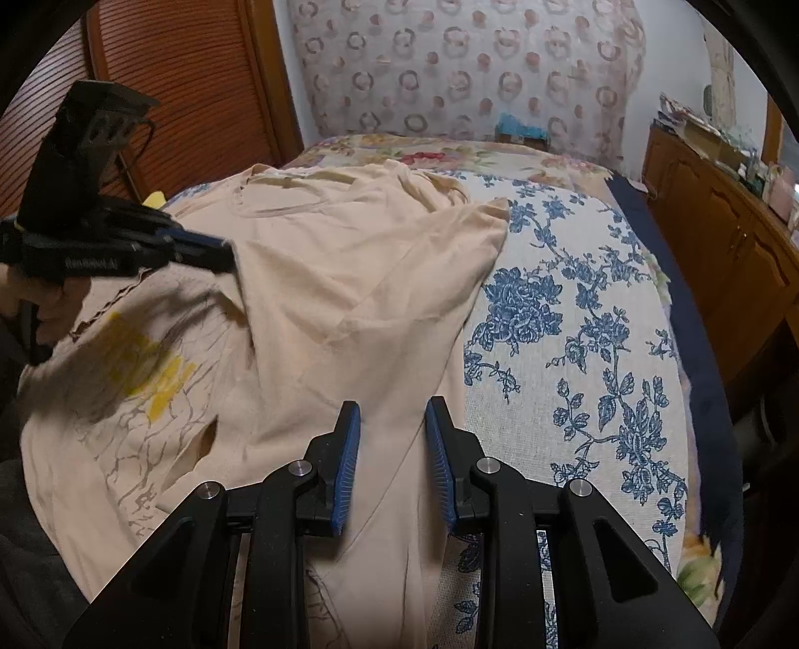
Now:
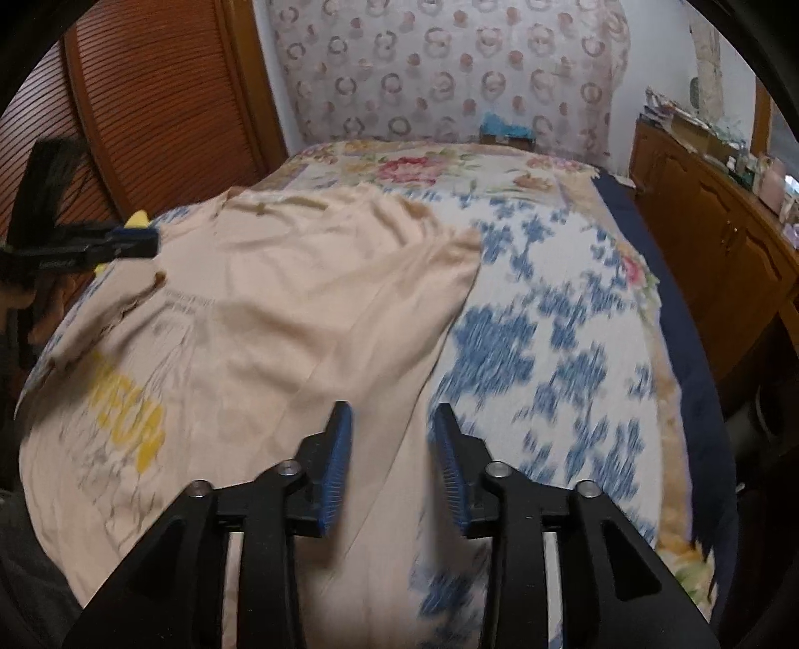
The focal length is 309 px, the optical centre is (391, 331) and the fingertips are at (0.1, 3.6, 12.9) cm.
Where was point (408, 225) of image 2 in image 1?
[437, 196]
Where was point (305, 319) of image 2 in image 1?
[338, 271]
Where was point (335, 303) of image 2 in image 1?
[368, 257]
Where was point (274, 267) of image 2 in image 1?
[305, 230]
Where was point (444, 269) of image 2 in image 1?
[475, 231]
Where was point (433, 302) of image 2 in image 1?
[466, 259]
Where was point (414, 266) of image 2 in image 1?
[447, 227]
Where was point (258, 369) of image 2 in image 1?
[288, 316]
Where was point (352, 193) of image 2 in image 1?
[380, 169]
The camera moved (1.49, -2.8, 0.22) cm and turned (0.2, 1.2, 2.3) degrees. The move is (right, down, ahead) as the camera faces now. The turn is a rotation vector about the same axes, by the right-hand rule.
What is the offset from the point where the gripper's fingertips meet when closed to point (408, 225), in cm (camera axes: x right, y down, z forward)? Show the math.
Same point in image 1: (437, 196)
Lens distortion: too large to triangulate
Depth by eye ≈ 23.7 cm
Right of the camera ≈ 1.4 cm
Down from the camera ≈ -8.5 cm
From the fingertips = (right, down, depth) − fingertips = (1.4, -8.5, 23.7) − (0.1, 3.6, 12.9) = (1.3, -12.1, 10.8) cm
Would closing now pinch that exact spot? no
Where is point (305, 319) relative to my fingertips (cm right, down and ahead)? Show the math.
Same point in image 1: (338, 271)
Lens distortion: small
Corrected for the turn = (338, 271) rotated by (-0.2, -1.2, -2.3) degrees = (329, 274)
Parallax in y = 274 − 319 = -45 px
Pixels from centre = 274 − 331 = -57 px
Depth = (focal length × move down − pixels from centre × move ahead) / parallax = (309 × (-2.8) − (-57) × 0.22) / (-45) = (-865.2 − (-12.54)) / (-45) = -852.66 / (-45) = 18.9 cm
Right of the camera = (x − centre x) × depth / focal length = (305 − 391) × 18.9 / 309 = -5.3 cm
Down from the camera = (y − centre y) × depth / focal length = (319 − 331) × 18.9 / 309 = -0.7 cm
From the fingertips = (right, down, depth) − fingertips = (-5.3, -0.7, 18.9) − (0.1, 3.6, 12.9) = (-5.4, -4.3, 6.0) cm
Would closing now pinch that exact spot? no
